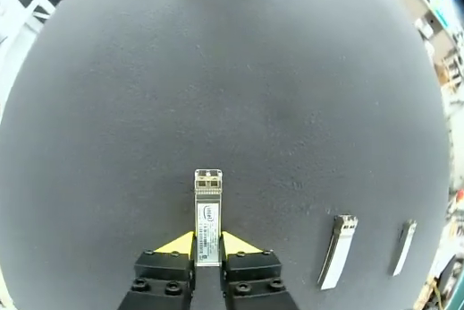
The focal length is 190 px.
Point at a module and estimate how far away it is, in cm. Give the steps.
Pixel: (207, 224)
Edges: (195, 218), (221, 218)
Size in the image = 221 - 195 = 26 px
Actual size ≈ 1.4 cm
Depth = focal length · actual size / size in the image = 190 · 1.4 / 26 = 10.2 cm
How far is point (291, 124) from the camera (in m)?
0.111
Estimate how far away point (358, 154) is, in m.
0.106
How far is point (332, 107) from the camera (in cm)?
11.0
